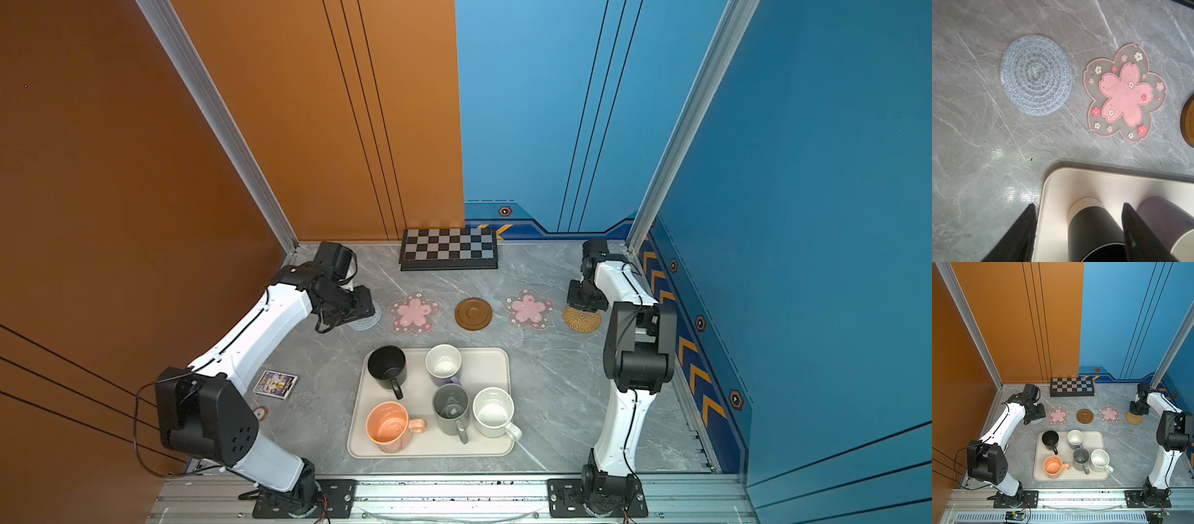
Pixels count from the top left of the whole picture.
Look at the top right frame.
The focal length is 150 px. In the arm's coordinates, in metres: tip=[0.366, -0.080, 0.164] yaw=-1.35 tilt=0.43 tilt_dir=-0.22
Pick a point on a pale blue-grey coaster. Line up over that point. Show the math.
Pale blue-grey coaster: at (1036, 75)
Where the gripper would land: (1060, 153)
Gap right in the image ~ -0.034 m
Gap up in the image ~ 0.114 m
Image right, in the arm's axes = (cos(yaw), sin(yaw)) = (cos(-1.35), sin(-1.35)) = (0.219, -0.976)
Image up, in the arm's axes = (-sin(yaw), cos(yaw)) = (0.976, 0.219)
Move = gap right * image right + gap up * image up = -0.034 * (0.219, -0.976) + 0.114 * (0.976, 0.219) = (0.104, 0.058) m
Goal = tip + move = (0.366, -0.080) + (0.104, 0.058) = (0.470, -0.022) m
Distance to move = sqrt(0.104**2 + 0.058**2) = 0.119 m
Already lined up (within 0.02 m)? 0.119 >= 0.02, so no
